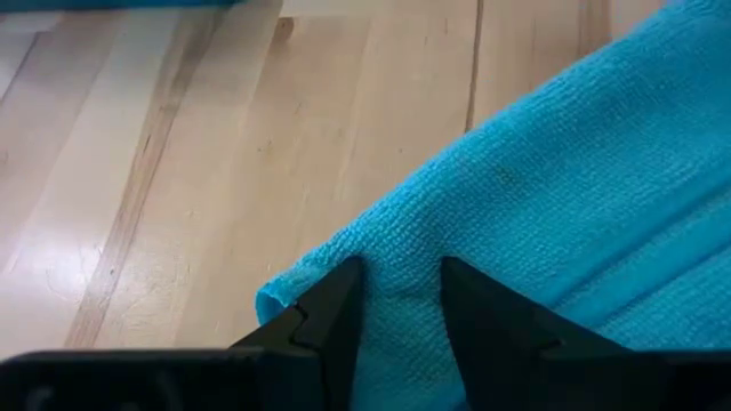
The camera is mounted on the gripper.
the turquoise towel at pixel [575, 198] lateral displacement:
right 1.9 inches
